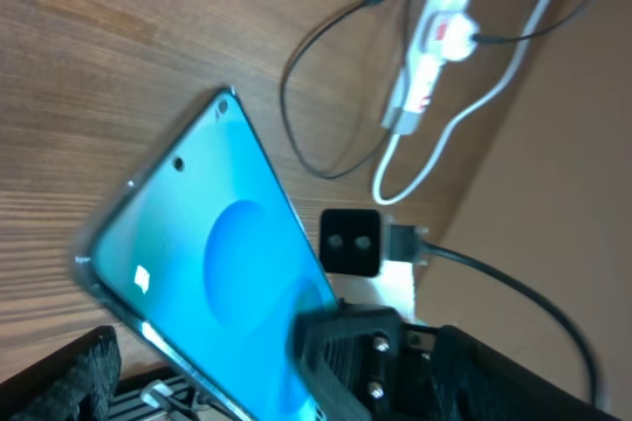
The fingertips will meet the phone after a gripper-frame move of 21 mm to the left, 16 mm up and 13 mm forward.
